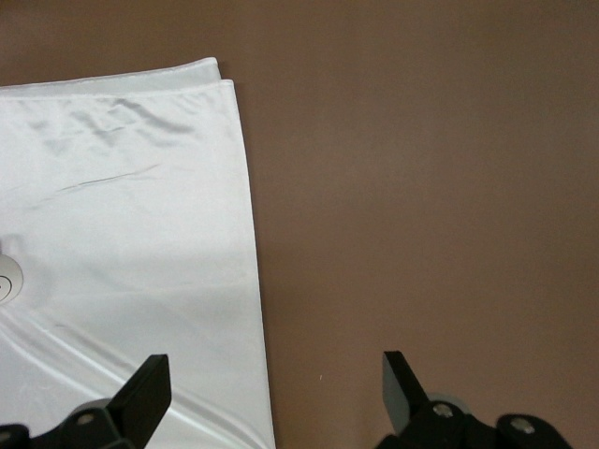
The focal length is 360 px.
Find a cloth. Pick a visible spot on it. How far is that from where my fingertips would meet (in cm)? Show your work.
Where the fingertips would meet: pixel (277, 357), depth ≈ 16.4 cm
Cloth: pixel (127, 226), depth ≈ 62.0 cm
Forward = object depth - fingertip depth = 62.0 - 16.4 = 45.6 cm
Right of the fingertips ≈ -28.8 cm
Down from the fingertips ≈ -5.8 cm
Distance = sqrt(forward^2 + right^2 + down^2) = sqrt(45.6^2 + (-28.8)^2 + (-5.8)^2) = 54.2 cm
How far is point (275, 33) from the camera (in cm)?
59.7
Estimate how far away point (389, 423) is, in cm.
65.4
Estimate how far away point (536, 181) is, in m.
0.620
